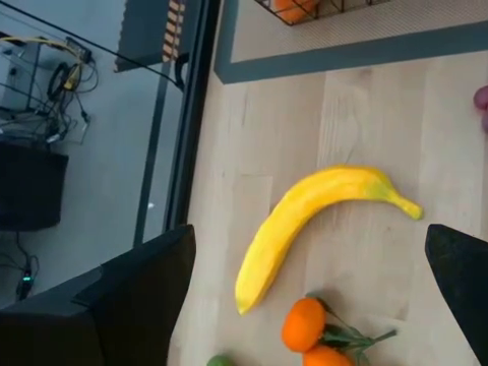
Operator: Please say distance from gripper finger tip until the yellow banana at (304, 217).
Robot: 0.18 m
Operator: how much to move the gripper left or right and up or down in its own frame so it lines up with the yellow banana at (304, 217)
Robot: right by 0.01 m, then down by 0.07 m
